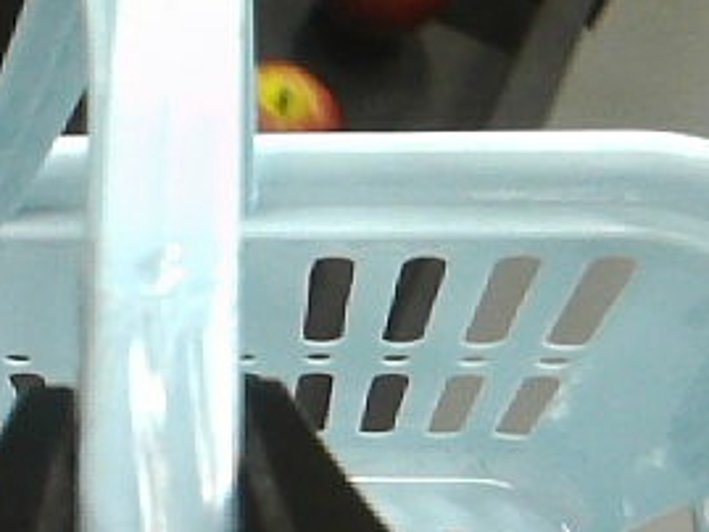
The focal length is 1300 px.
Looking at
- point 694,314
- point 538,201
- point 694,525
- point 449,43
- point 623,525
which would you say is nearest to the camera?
point 538,201

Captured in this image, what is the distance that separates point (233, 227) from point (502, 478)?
25.1 cm

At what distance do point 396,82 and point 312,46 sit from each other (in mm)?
49

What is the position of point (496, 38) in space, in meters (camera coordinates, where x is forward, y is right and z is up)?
(0.727, 0.078, 0.125)

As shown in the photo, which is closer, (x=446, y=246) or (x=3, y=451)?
(x=3, y=451)

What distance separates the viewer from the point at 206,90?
112 millimetres

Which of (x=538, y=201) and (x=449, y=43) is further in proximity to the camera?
(x=449, y=43)

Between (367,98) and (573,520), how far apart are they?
0.379 m

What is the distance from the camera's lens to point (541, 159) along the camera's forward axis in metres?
0.223

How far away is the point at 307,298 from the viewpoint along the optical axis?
0.868ft

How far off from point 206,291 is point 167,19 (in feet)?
0.093

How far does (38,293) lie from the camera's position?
255mm

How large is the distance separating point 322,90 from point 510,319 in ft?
1.033

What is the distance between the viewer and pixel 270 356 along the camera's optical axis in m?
0.295

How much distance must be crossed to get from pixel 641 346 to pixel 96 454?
0.626 ft

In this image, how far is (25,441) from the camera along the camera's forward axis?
102 mm

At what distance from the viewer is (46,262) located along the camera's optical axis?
0.244 m

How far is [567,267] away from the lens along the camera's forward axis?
0.821 ft

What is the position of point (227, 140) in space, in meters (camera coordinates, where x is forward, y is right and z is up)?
(0.110, -0.011, 0.011)

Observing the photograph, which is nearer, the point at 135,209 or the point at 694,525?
the point at 135,209

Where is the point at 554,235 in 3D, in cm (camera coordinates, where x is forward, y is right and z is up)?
(23.7, 3.4, 0.6)

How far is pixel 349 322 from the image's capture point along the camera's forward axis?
279 millimetres

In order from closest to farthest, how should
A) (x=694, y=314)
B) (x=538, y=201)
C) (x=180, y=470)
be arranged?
(x=180, y=470)
(x=538, y=201)
(x=694, y=314)
